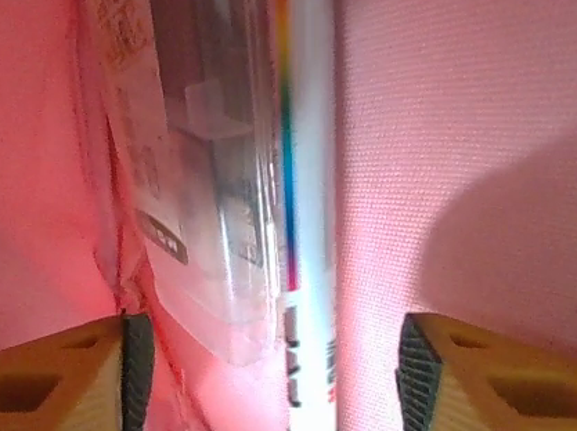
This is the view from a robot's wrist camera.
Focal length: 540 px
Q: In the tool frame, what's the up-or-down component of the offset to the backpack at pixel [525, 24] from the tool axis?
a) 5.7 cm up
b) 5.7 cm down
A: a) 5.7 cm up
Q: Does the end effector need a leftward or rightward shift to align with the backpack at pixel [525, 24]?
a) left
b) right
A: b) right
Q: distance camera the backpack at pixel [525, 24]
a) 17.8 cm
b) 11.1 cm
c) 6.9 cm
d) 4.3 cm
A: c) 6.9 cm
